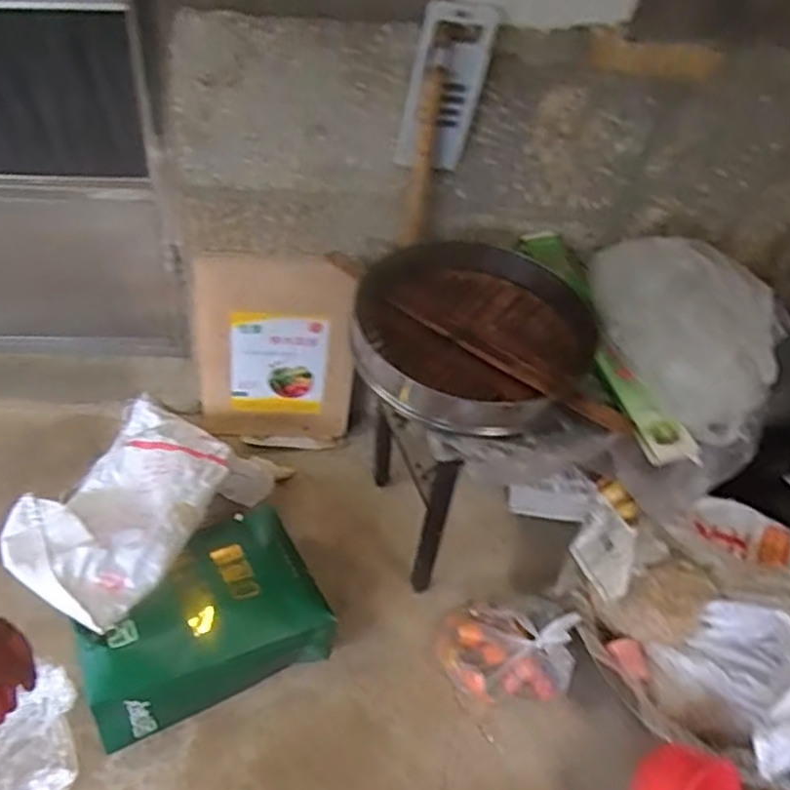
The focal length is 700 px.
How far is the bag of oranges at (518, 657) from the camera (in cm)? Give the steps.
Endpoints: (437, 654), (573, 655)
Actual size ≈ 24.8 cm
Apparent size = √((573 - 437)² + (655 - 654)²) = 136 px
Depth = focal length × actual size / apparent size = 700 × 24.8 / 136 = 127.6 cm
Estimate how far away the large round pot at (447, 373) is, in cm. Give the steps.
Endpoints: (350, 339), (599, 339)
Actual size ≈ 40.7 cm
Apparent size = 599 - 350 = 249 px
Depth = focal length × actual size / apparent size = 700 × 40.7 / 249 = 114.4 cm
